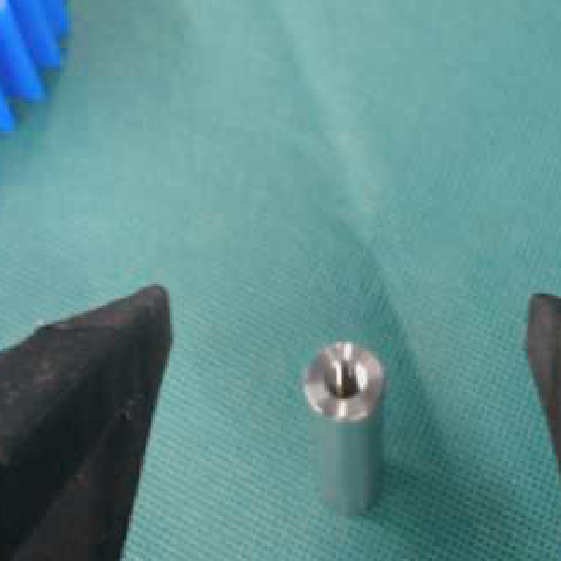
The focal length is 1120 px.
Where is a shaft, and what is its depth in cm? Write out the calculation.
Location: (345, 429)
Edges: (314, 429), (381, 429)
Apparent size = 381 − 314 = 67 px
Actual size ≈ 1.0 cm
Distance from the camera = focal length × actual size / apparent size = 1120 × 1.0 / 67 = 16.7 cm
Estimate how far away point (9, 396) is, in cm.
10.9
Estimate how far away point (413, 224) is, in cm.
22.8
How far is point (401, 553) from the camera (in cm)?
19.6
